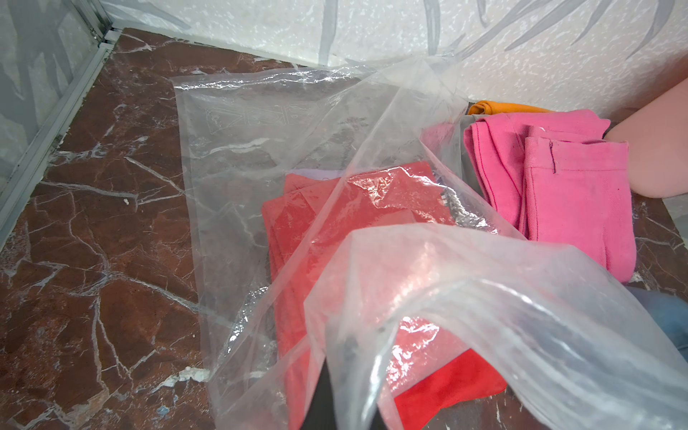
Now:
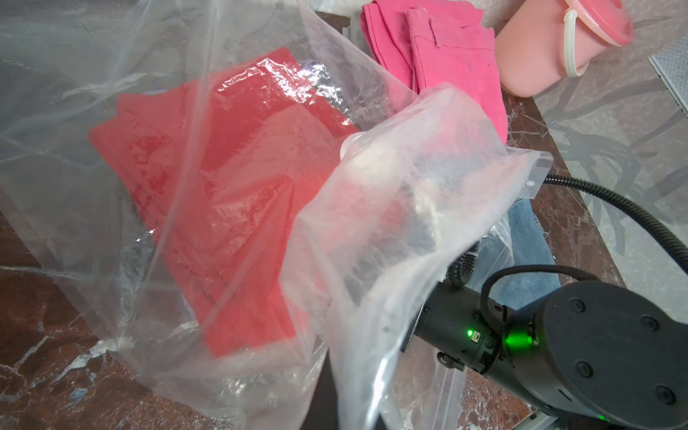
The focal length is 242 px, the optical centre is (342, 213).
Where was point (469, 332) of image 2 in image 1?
out of view
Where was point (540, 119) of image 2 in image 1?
[671, 226]
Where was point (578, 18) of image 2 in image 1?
out of view
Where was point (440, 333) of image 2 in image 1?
out of view
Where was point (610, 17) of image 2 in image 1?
out of view
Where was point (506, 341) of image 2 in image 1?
out of view
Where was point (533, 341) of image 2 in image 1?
out of view
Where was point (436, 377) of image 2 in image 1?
out of view
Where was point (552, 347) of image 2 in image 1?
out of view
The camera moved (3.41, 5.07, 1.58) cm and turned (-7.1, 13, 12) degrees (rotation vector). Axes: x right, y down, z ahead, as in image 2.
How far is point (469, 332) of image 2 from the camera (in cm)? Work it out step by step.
In image 1: out of view, so can't triangulate
Depth ≈ 18.0 cm
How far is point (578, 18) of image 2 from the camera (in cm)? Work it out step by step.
In image 1: out of view, so can't triangulate
Depth ≈ 43.5 cm
